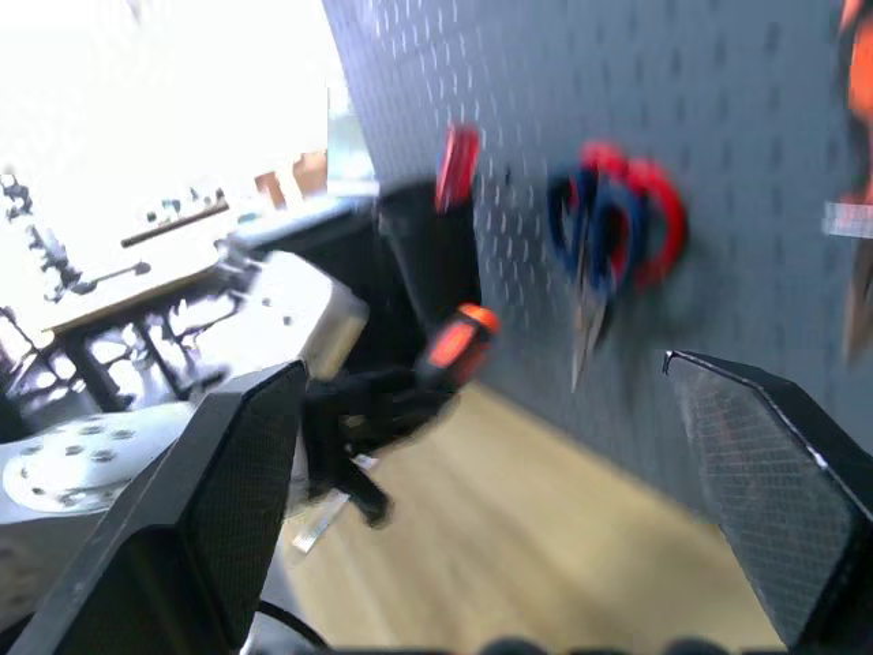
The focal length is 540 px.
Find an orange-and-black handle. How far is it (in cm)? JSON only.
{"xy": [453, 355], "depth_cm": 30.6}
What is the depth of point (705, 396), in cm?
9.3
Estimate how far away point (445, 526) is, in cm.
48.2
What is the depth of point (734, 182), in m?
0.256
